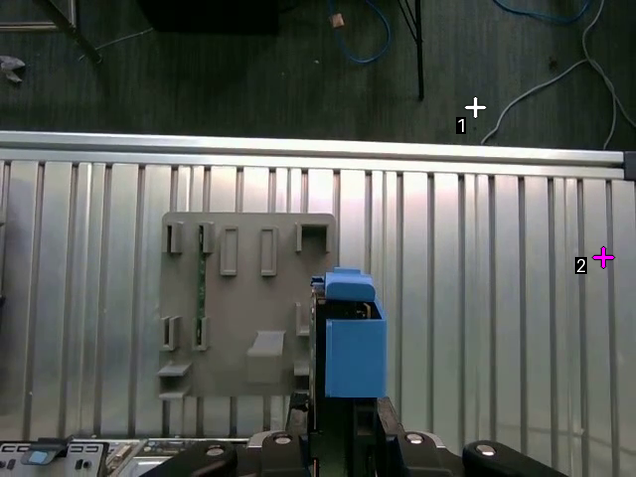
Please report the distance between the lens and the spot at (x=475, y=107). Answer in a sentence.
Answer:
Relative to the camera, the spot at (x=475, y=107) sits at a depth of 1.359 meters.
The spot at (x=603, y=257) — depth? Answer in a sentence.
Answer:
The camera sees the spot at (x=603, y=257) at a depth of 0.503 meters.
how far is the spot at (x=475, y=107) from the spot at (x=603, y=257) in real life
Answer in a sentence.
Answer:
The distance separating the spot at (x=603, y=257) and the spot at (x=475, y=107) is roughly 1.003 meters.
